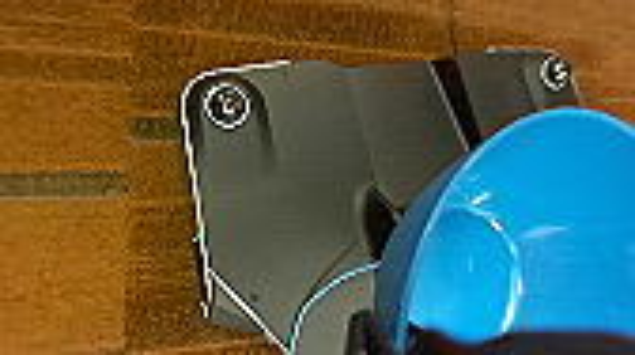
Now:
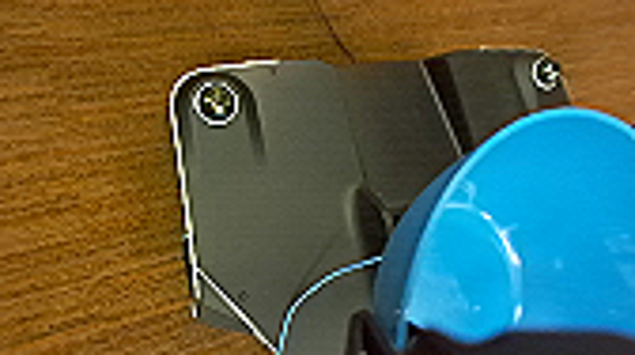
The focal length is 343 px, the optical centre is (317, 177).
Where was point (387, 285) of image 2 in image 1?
on the gripper
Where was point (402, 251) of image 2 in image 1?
on the gripper
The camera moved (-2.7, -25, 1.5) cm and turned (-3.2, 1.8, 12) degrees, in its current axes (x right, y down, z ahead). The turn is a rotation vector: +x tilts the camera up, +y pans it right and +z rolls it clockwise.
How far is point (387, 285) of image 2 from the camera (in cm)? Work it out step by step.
Same point in image 1: it moves with the camera, so can't triangulate
Estimated depth ~ 14.7 cm
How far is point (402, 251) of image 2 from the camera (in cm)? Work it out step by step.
Same point in image 1: it moves with the camera, so can't triangulate
Estimated depth ~ 14.1 cm
